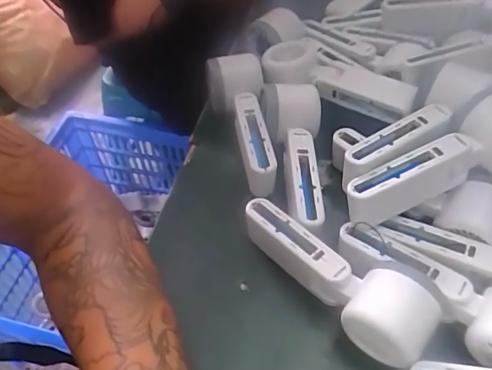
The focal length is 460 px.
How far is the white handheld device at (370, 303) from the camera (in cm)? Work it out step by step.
Edges: (246, 219), (437, 325)
True size ≈ 17.3 cm
Size in the image = √((437 - 246)² + (325 - 219)²) = 218 px
Distance = focal length × true size / size in the image = 460 × 17.3 / 218 = 36.5 cm
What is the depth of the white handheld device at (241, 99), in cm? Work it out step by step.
Edges: (233, 54), (256, 196)
True size ≈ 14.2 cm
Size in the image = √((256 - 233)² + (196 - 54)²) = 144 px
Distance = focal length × true size / size in the image = 460 × 14.2 / 144 = 45.4 cm
